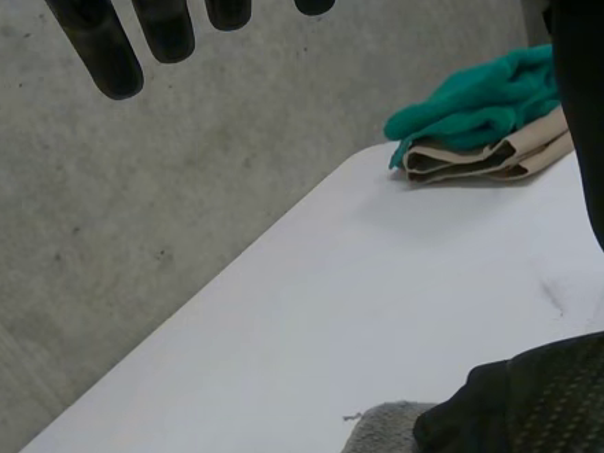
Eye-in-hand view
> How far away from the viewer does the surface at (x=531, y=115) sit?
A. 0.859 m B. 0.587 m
B. 0.587 m
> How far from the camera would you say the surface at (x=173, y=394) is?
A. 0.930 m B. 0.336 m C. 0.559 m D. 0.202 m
C. 0.559 m
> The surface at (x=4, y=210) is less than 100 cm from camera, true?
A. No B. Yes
B. Yes
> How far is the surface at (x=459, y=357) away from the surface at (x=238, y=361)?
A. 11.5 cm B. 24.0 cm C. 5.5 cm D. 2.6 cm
B. 24.0 cm
